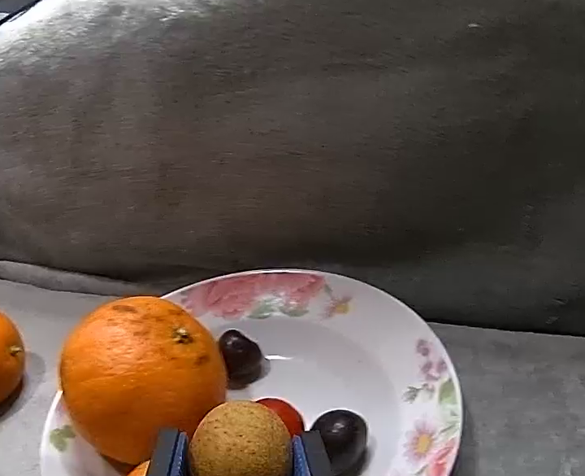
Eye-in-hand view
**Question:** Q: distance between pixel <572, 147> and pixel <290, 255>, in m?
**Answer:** 0.16 m.

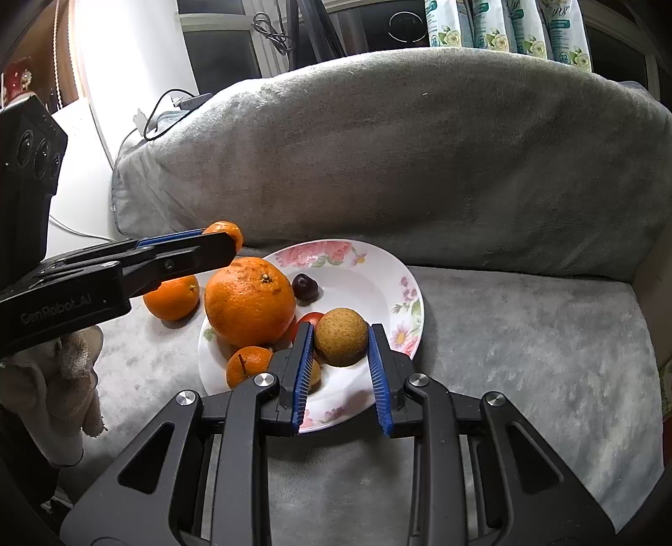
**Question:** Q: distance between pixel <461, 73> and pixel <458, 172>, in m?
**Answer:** 0.08 m.

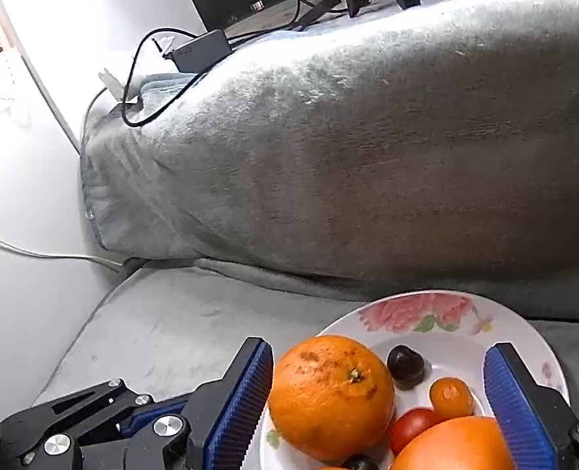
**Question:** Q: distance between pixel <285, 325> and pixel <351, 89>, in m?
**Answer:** 0.21 m.

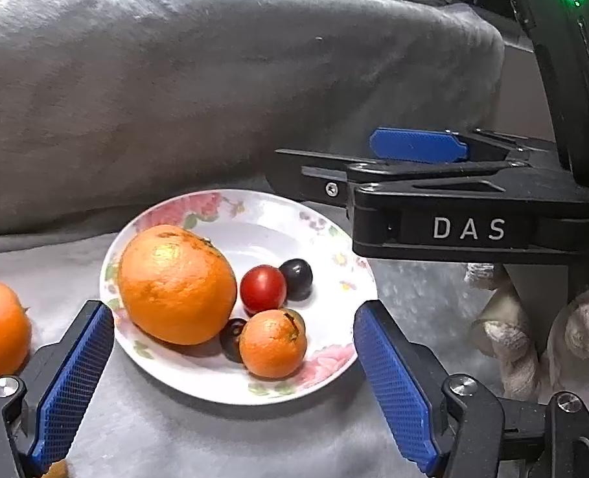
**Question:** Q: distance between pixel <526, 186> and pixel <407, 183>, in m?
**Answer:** 0.04 m.

